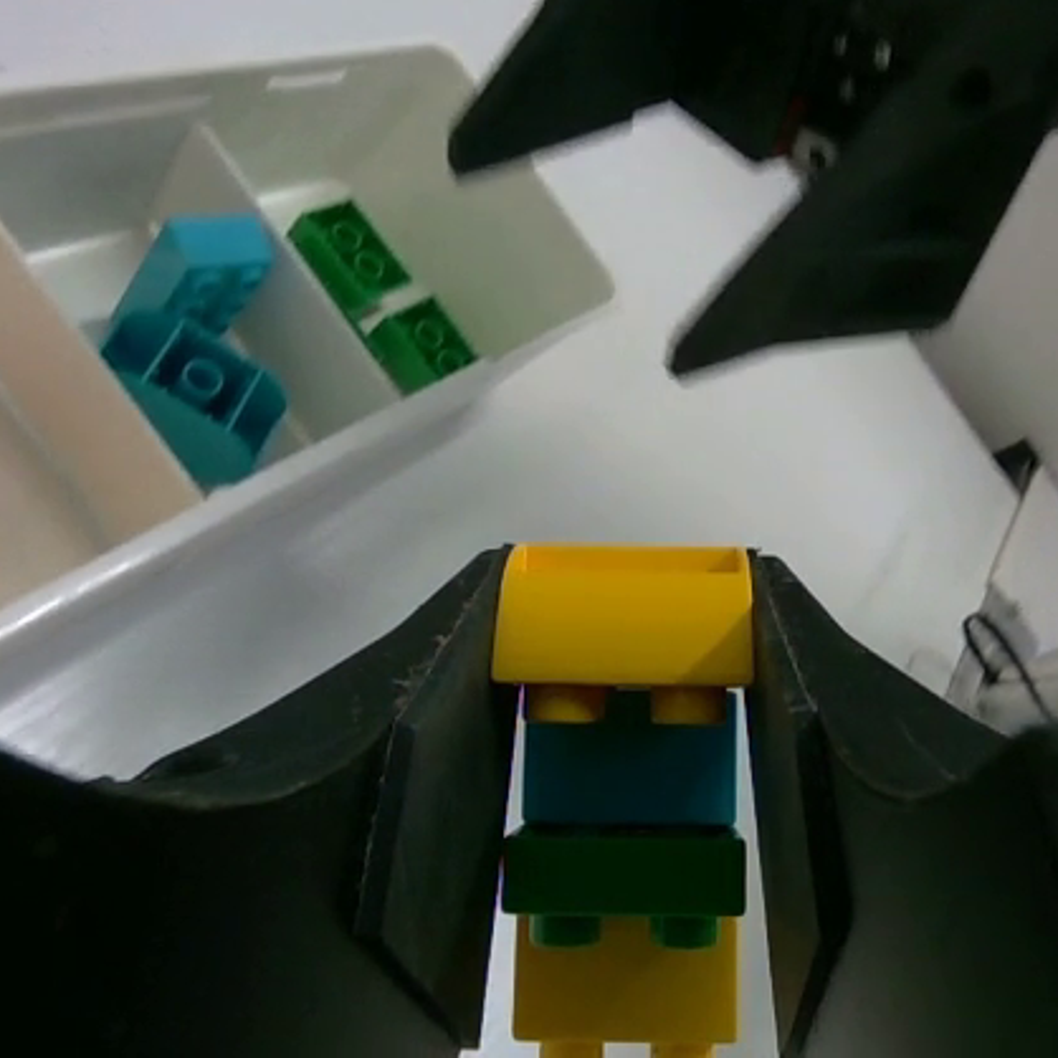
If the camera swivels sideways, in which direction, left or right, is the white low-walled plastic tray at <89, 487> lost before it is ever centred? right
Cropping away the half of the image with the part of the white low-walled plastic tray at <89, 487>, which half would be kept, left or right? right
